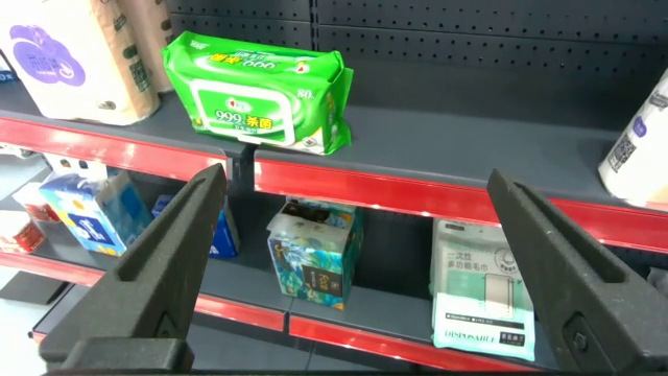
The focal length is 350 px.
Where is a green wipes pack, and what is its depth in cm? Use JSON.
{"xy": [256, 89], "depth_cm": 34.7}
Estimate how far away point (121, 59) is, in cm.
41.3
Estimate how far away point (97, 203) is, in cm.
70.0
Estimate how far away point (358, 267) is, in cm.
75.8
